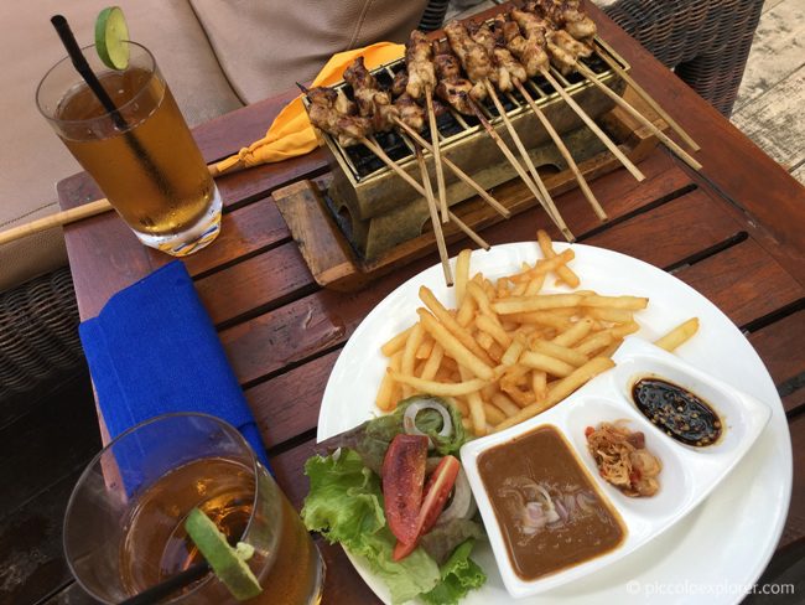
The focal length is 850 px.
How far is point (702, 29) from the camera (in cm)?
76.7
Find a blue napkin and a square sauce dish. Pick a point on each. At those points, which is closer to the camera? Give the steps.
Blue napkin: pixel (161, 357), depth ≈ 56.4 cm
Square sauce dish: pixel (632, 479), depth ≈ 47.7 cm
Depths: 47.7 < 56.4
Closer: square sauce dish
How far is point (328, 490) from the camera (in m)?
0.49
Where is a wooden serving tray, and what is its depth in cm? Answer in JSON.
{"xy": [473, 211], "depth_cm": 63.4}
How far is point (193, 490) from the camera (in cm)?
46.2
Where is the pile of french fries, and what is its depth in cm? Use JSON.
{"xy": [512, 342], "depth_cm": 53.6}
